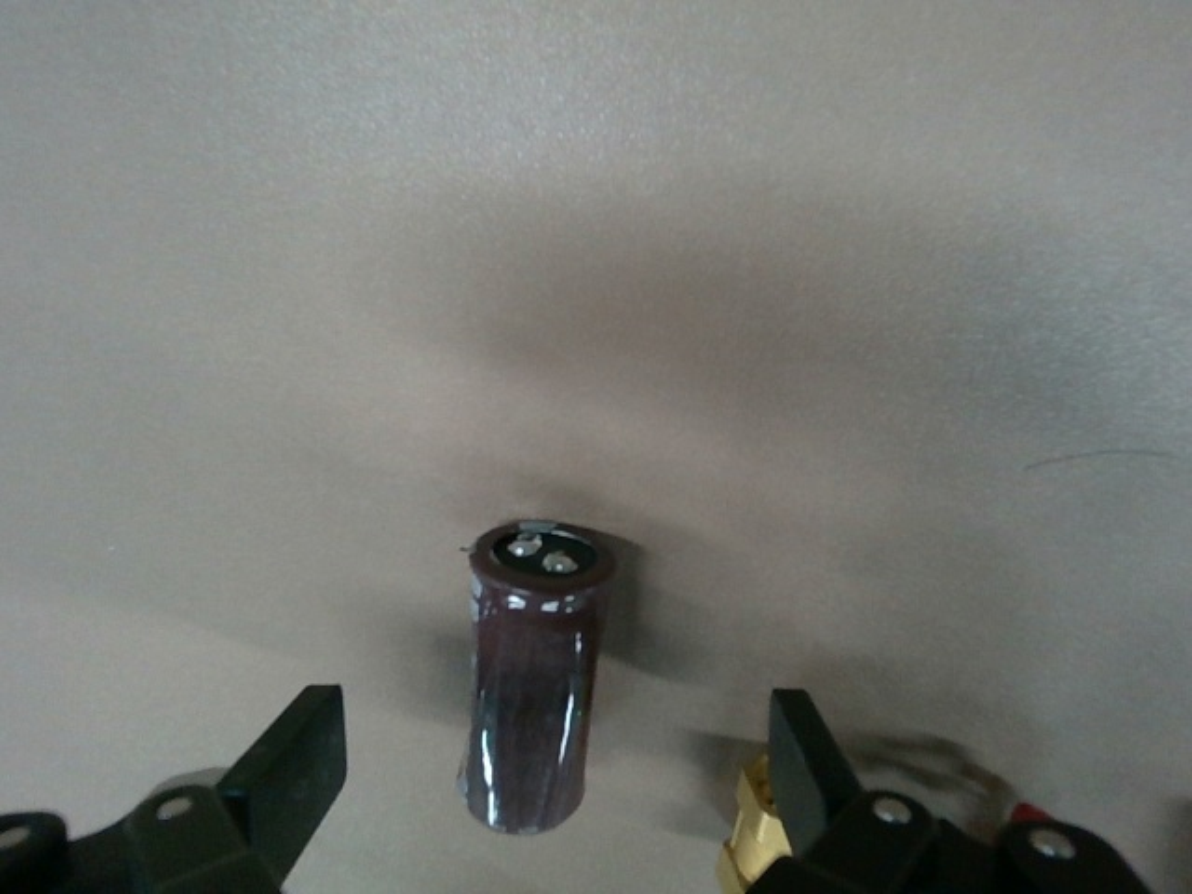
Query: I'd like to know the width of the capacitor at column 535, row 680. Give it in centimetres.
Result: A grasp on the capacitor at column 535, row 680 requires a jaw opening of about 2.5 centimetres.
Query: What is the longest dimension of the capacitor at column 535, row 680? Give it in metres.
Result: The real-world length of the capacitor at column 535, row 680 comes to approximately 0.068 metres.
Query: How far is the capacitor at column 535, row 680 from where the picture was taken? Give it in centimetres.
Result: Seen from the camera, the capacitor at column 535, row 680 lies at a depth of 14.3 centimetres.
